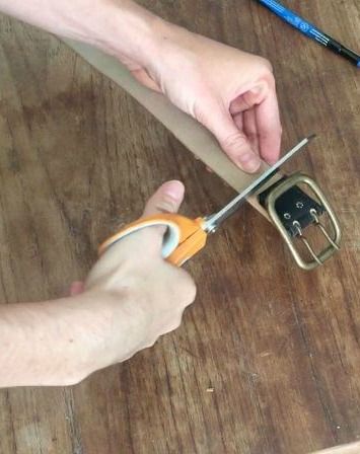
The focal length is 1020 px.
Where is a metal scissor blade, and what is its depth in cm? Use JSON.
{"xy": [250, 188], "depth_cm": 75.6}
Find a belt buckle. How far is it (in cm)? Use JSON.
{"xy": [297, 226], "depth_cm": 74.1}
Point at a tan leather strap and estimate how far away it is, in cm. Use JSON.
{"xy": [171, 121], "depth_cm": 80.6}
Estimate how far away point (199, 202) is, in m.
0.798
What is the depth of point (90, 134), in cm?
82.4
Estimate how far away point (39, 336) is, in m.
0.647
